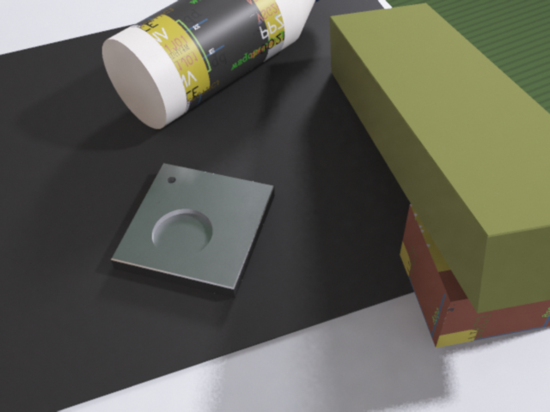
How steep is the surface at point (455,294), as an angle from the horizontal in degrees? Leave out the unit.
0
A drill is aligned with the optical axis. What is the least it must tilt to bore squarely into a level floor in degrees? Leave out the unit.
40
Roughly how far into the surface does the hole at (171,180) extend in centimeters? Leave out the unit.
0.4
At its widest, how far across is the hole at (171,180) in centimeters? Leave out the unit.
0.5
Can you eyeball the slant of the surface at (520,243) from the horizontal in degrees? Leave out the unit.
75
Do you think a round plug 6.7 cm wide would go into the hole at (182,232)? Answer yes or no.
no
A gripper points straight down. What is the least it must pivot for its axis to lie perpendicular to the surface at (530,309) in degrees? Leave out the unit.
90
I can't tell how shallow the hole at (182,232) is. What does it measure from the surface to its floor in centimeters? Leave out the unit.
0.4
